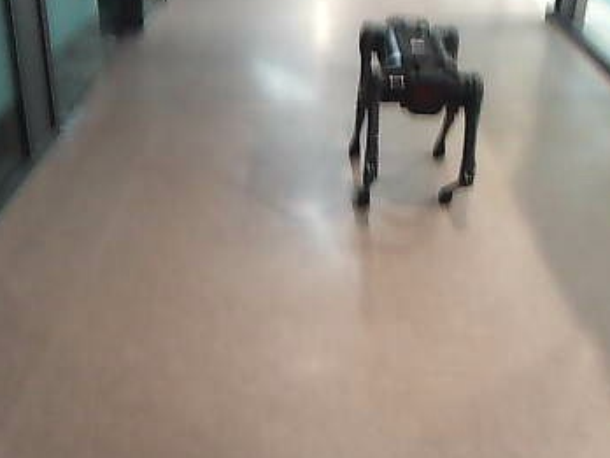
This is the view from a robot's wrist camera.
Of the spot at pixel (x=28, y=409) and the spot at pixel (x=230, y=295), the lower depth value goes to the spot at pixel (x=28, y=409).
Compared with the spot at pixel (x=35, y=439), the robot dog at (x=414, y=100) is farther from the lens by 2.2 feet.
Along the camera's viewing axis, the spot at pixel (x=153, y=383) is 5.3 feet out.
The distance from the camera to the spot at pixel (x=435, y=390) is 5.4 feet.
